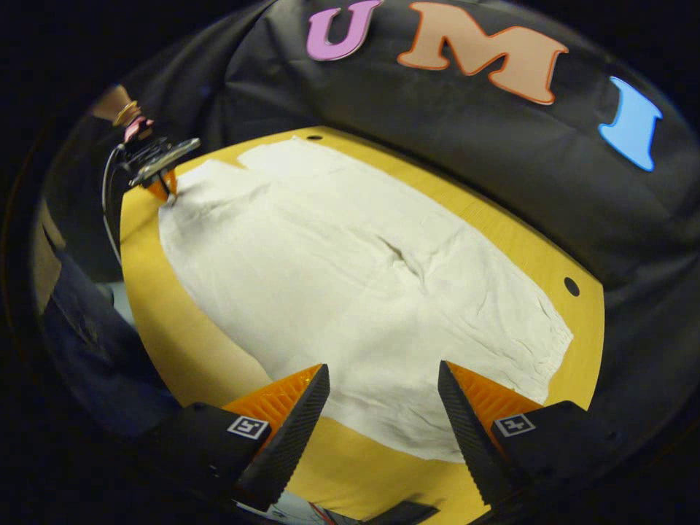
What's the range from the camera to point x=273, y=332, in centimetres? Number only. 22.9
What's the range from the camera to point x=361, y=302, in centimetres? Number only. 25.7
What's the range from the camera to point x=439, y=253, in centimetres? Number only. 31.2
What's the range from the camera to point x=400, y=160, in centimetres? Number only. 51.4
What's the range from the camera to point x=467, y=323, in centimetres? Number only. 24.0
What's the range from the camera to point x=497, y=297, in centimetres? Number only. 26.5
